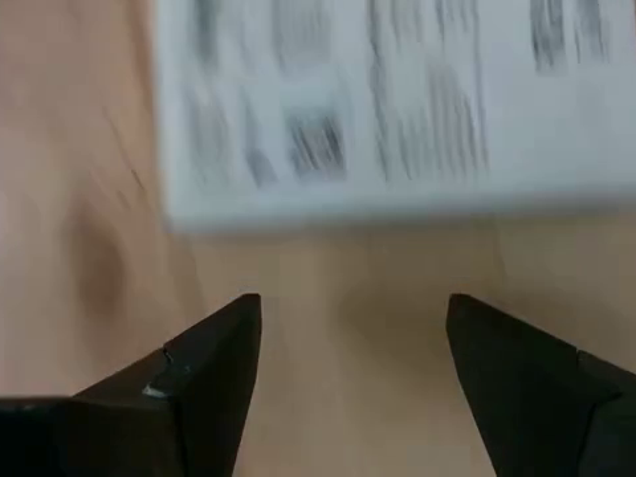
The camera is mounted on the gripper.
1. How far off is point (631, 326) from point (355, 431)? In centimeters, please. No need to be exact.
~8 centimeters
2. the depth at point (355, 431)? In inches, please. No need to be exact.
~5 inches
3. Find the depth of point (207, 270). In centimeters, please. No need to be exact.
~13 centimeters
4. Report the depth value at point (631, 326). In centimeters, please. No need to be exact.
~11 centimeters
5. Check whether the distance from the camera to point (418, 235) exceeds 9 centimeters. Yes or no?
yes
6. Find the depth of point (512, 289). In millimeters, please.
~114 millimeters
